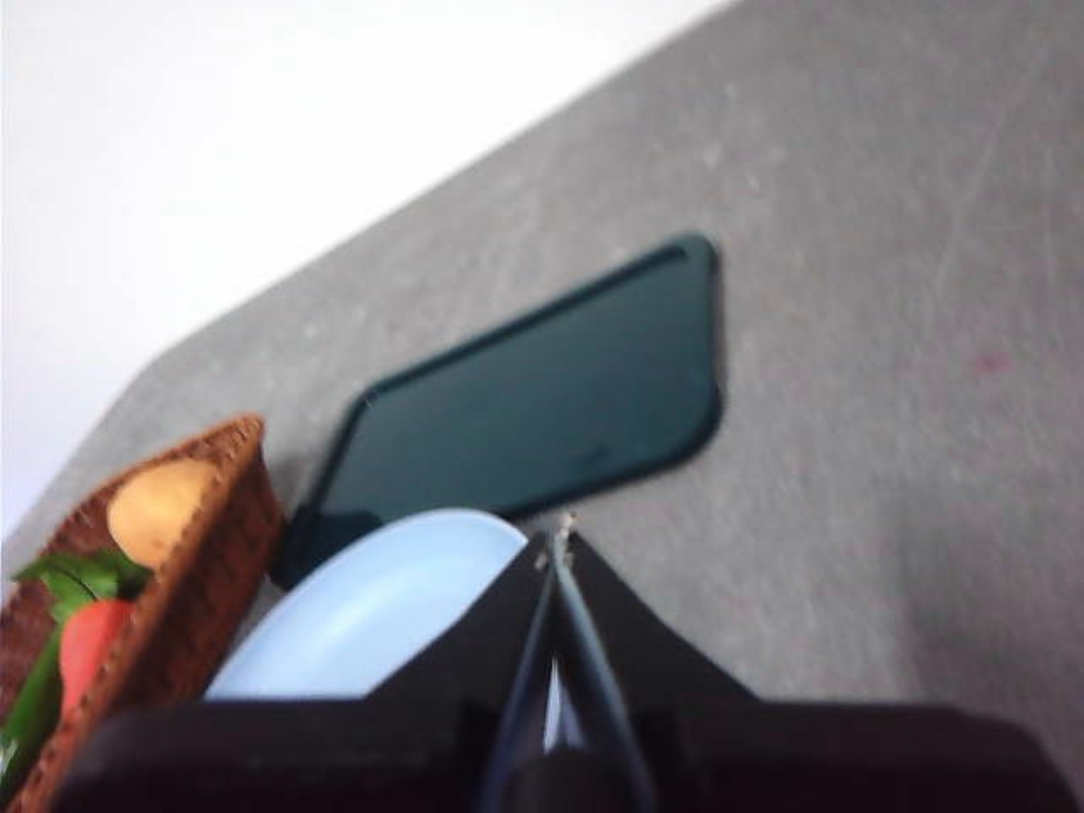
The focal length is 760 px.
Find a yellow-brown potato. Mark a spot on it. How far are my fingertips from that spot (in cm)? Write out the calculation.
Where the fingertips would meet: pixel (561, 587), depth ≈ 12.3 cm
Yellow-brown potato: pixel (153, 507), depth ≈ 42.2 cm
Ahead = object depth − fingertip depth = 42.2 − 12.3 = 29.9 cm
Right of the fingertips ≈ -22.2 cm
Down from the fingertips ≈ 2.7 cm
Distance = √(ahead² + right² + down²) = √(29.9² + (-22.2)² + 2.7²) = 37.3 cm
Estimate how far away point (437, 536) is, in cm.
33.2
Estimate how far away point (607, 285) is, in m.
0.428
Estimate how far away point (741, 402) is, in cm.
31.1
